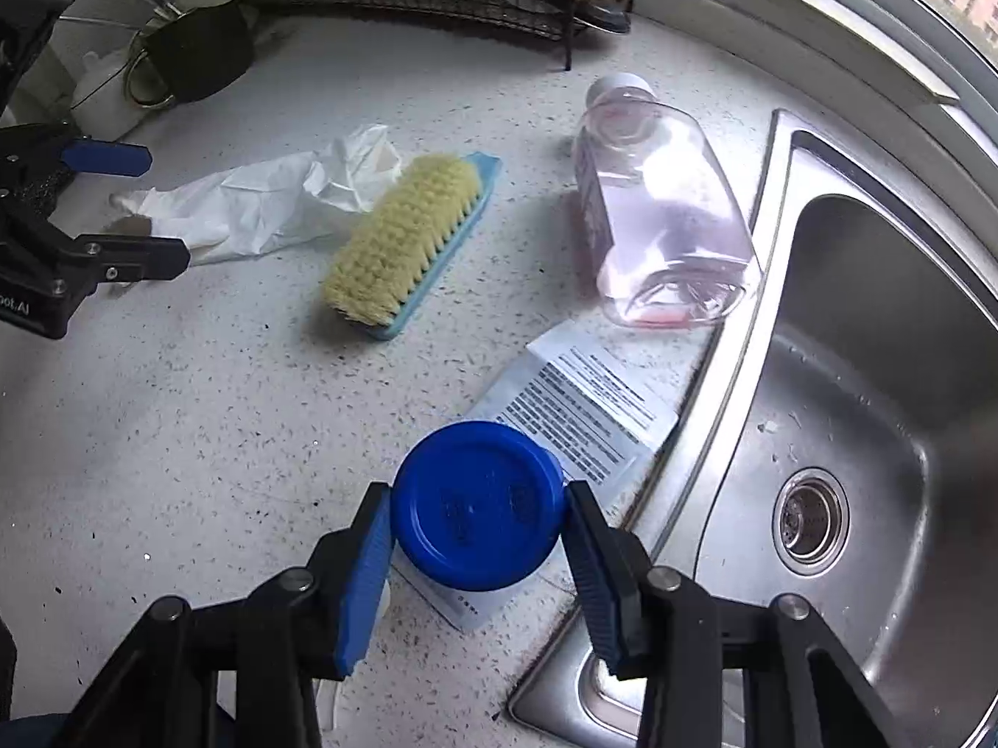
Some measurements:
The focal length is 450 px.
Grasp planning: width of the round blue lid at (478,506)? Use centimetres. 4.4cm
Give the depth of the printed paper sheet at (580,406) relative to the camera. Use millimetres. 160mm
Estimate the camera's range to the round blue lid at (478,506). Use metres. 0.110m
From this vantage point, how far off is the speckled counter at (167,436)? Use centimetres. 17.9cm
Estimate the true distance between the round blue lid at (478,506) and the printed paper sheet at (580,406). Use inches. 2.6in
